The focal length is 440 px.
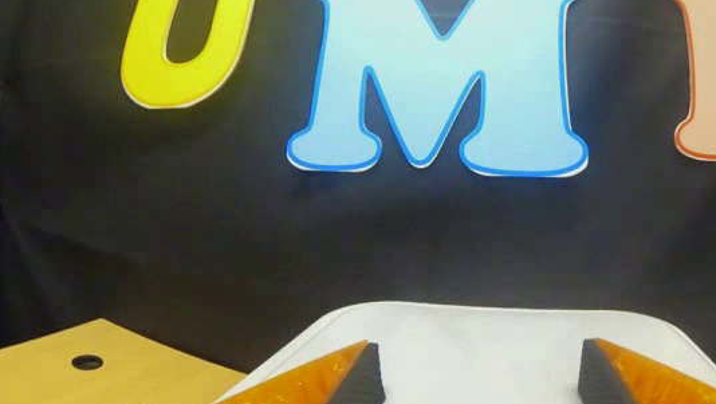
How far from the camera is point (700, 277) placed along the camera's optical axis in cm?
39.4

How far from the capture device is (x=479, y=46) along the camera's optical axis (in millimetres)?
441

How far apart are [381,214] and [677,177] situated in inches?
14.11

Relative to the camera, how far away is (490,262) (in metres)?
0.470

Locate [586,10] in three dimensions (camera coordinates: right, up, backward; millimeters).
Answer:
(254, 256, -399)

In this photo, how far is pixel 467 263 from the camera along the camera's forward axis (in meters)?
0.479

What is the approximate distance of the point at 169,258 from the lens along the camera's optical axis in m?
0.639

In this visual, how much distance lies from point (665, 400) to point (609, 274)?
39.8 cm

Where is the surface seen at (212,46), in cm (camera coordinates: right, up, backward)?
(-23.1, 24.7, -57.6)

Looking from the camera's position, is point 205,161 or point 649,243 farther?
point 205,161

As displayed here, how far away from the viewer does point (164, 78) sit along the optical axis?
0.608m

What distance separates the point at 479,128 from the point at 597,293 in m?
0.261

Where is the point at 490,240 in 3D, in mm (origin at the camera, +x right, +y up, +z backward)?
(148, -52, -467)

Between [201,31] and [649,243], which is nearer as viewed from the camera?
[649,243]

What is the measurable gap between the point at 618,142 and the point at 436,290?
29.0cm

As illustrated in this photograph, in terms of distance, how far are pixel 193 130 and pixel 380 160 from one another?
298 millimetres

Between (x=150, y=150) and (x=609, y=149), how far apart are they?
25.90 inches

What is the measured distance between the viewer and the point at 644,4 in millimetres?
376

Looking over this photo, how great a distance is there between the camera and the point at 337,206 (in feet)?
1.722

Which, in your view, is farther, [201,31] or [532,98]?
[201,31]

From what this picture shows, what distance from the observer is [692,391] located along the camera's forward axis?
86 millimetres
